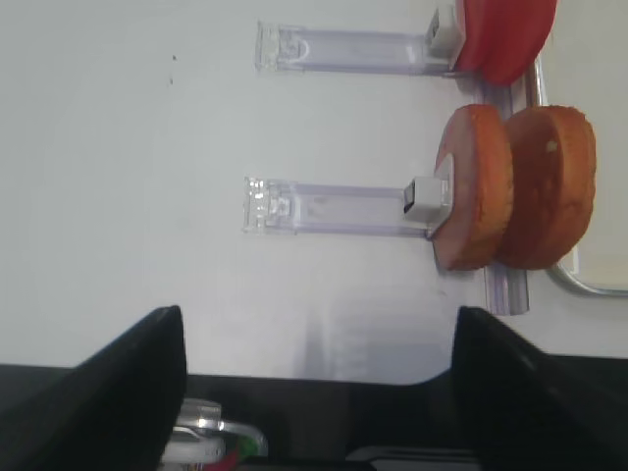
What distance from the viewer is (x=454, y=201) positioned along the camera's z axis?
0.877 feet

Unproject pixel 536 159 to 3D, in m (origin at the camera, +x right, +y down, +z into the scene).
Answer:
(0.118, -0.029, 0.258)

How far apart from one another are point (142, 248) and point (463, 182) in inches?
8.21

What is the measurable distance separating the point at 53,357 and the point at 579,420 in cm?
31.2

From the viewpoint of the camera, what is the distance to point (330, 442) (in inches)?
11.36

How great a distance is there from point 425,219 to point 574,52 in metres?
0.191

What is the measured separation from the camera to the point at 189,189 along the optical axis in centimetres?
33.4

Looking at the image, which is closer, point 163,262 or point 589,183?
point 589,183

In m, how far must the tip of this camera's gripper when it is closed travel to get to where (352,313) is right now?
0.195

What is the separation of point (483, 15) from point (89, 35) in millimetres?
285

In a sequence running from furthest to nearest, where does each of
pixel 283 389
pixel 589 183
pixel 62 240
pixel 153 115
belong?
1. pixel 153 115
2. pixel 62 240
3. pixel 283 389
4. pixel 589 183

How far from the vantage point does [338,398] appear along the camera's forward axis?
0.297 metres

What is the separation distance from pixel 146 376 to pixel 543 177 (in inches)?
8.76

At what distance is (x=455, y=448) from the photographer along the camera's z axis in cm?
28.7

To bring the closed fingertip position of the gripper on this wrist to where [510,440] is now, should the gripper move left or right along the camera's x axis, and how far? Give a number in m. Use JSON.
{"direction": "right", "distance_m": 0.034}

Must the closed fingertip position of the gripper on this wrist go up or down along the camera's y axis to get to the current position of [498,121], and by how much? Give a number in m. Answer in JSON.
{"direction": "up", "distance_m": 0.076}

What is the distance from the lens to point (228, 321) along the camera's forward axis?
1.014ft

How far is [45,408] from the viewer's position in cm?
7.3

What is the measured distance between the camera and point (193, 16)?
37.6 cm

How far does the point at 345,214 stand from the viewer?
330 millimetres

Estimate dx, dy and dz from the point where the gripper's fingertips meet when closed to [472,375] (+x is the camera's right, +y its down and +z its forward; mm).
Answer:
(33, 7, -17)

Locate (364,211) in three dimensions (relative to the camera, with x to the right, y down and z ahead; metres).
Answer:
(0.034, -0.001, 0.330)

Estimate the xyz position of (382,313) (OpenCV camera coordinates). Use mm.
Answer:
(43, 65, 312)

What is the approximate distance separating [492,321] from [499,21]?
0.251 metres

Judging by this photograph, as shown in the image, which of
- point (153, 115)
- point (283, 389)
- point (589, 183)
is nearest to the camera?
point (589, 183)

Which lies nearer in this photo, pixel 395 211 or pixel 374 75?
pixel 395 211
